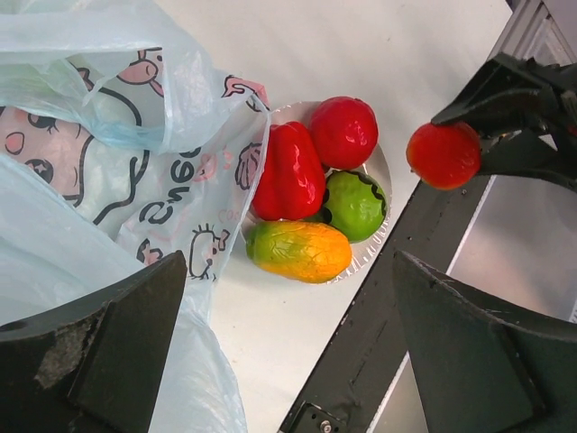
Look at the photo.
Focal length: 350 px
**Question:** To group a napkin with the plastic bag at (119, 112), which side of the photo, left or right, should it be placed on?
**Answer:** left

**Question:** Going by the picture, should the plastic bag at (119, 112) be shifted left or right to make it more off-centre?
**Answer:** left

